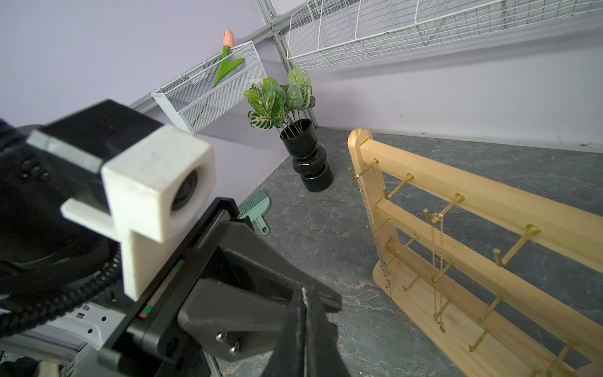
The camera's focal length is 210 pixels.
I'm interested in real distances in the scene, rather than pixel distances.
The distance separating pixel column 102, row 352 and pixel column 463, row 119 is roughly 70 centimeters.
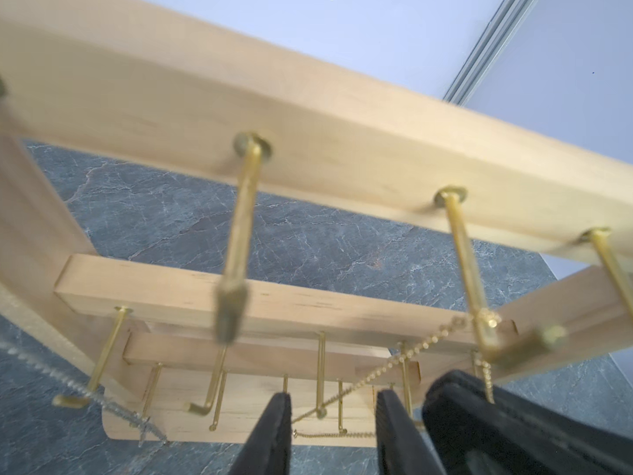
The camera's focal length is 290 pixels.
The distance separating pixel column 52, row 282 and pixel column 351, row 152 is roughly 11 centimeters.
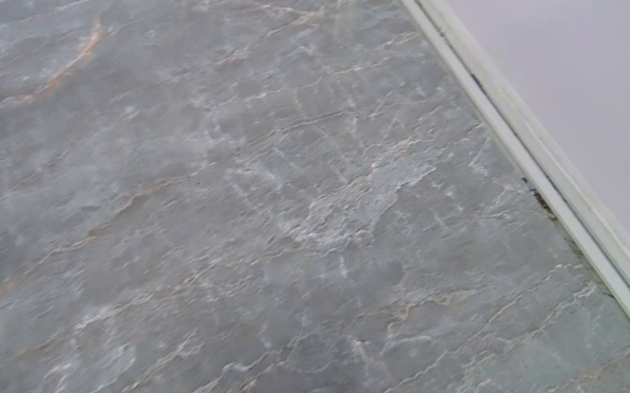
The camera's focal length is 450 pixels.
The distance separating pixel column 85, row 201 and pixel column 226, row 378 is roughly 13 centimeters.
